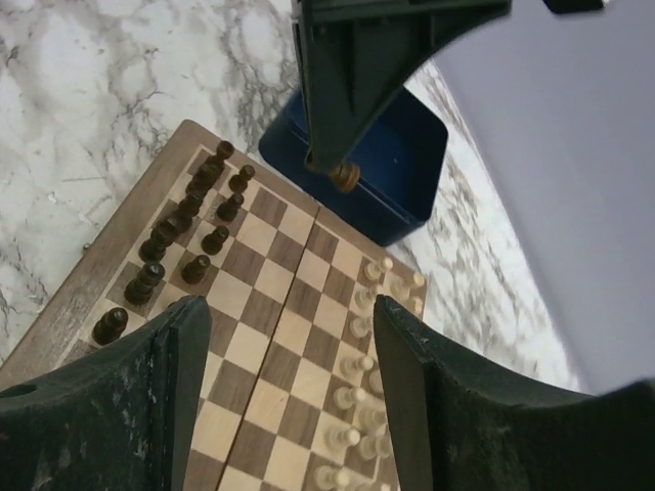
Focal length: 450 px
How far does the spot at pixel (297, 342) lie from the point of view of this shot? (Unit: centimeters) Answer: approx. 34.9 cm
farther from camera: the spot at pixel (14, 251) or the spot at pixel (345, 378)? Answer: the spot at pixel (345, 378)
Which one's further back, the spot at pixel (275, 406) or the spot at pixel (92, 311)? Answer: the spot at pixel (275, 406)
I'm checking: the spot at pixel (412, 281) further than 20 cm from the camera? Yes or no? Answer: yes
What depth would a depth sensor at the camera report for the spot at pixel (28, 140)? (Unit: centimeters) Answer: approx. 31.5 cm
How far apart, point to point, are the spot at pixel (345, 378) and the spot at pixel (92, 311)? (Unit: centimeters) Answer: approx. 19.7 cm
